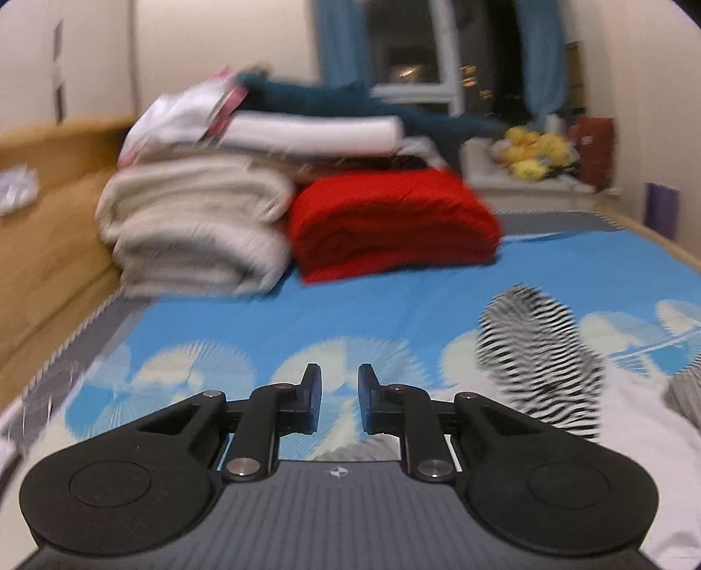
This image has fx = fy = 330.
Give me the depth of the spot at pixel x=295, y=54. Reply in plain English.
Along the camera's viewing axis, the spot at pixel x=295, y=54 is 0.981 m out.
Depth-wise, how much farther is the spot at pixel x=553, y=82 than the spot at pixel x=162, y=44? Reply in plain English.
The offset in depth of the spot at pixel x=553, y=82 relative to the spot at pixel x=162, y=44 is 0.424 m.
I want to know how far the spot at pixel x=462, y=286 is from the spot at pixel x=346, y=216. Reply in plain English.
Taking depth into account, the spot at pixel x=462, y=286 and the spot at pixel x=346, y=216 are 0.311 m apart.
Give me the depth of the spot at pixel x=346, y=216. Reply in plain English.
The z-distance from the camera to the spot at pixel x=346, y=216 is 0.728 m.
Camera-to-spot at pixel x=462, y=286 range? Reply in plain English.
The range from the camera to the spot at pixel x=462, y=286 is 0.714 m.
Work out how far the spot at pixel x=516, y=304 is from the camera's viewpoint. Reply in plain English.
Along the camera's viewing axis, the spot at pixel x=516, y=304 is 0.553 m out.
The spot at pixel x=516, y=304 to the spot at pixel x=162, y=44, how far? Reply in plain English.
The segment joining the spot at pixel x=516, y=304 and the spot at pixel x=162, y=44 has a length of 1.550 m.
